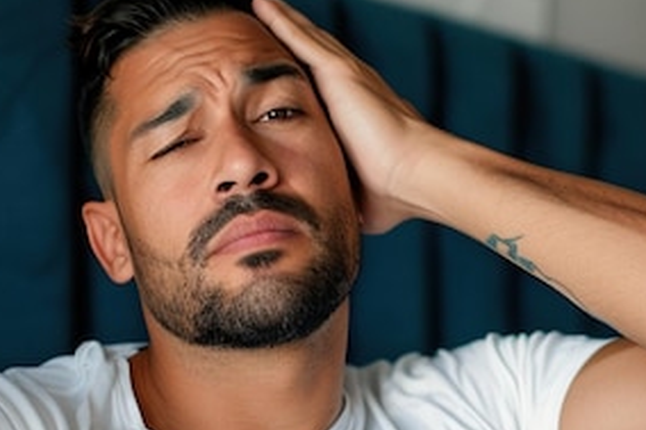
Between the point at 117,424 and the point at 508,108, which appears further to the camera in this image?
the point at 508,108

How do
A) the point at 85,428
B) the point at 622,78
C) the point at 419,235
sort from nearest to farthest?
1. the point at 85,428
2. the point at 419,235
3. the point at 622,78

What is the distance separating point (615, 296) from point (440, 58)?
2.27 feet

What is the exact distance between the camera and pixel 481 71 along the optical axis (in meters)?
1.75

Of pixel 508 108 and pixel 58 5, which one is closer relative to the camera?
pixel 58 5

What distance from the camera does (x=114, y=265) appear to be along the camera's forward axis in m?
1.23

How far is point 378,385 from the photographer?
4.06 feet

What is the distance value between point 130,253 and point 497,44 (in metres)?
0.78

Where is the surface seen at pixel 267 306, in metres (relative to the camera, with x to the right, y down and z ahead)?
(-0.04, 0.07, 1.08)

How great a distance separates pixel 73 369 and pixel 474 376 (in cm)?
35

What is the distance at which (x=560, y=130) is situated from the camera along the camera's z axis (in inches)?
73.5

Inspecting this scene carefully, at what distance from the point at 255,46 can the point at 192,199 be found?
16 centimetres

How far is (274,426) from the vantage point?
3.66 ft

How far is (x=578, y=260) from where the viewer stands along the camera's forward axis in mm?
1077

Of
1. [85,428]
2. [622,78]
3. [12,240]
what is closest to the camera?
[85,428]

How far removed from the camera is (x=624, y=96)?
6.56 ft

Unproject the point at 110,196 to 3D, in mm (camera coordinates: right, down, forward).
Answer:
(-183, -15, 1210)

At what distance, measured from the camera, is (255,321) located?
108cm

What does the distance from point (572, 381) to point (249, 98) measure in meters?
0.36

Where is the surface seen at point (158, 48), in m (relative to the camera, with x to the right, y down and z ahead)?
(-0.14, -0.14, 1.18)

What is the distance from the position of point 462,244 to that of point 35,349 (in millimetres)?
588

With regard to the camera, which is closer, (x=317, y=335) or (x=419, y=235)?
(x=317, y=335)

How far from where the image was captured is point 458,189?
3.70 feet
